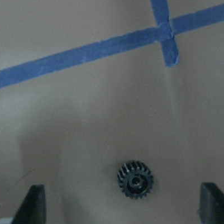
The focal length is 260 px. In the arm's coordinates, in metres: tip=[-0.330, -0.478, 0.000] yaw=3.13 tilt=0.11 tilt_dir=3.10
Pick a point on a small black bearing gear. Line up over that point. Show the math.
Small black bearing gear: at (135, 180)
Going straight down, the gripper lands at: (119, 186)
Error right in the picture ≈ 0.010 m
Error up in the picture ≈ 0.002 m
Picture right, in the arm's axes = (cos(yaw), sin(yaw)) = (cos(3.13), sin(3.13)) = (-1.000, 0.012)
Picture up, in the arm's axes = (-sin(yaw), cos(yaw)) = (-0.012, -1.000)
Move = error right · picture right + error up · picture up = 0.010 · (-1.000, 0.012) + 0.002 · (-0.012, -1.000) = (-0.010, -0.002) m
Goal = tip + move = (-0.330, -0.478) + (-0.010, -0.002) = (-0.340, -0.480) m
Distance to move = √((-0.010)² + (-0.002)²) = 0.010 m
Lined up already (within 0.02 m)? 0.010 < 0.02, so yes
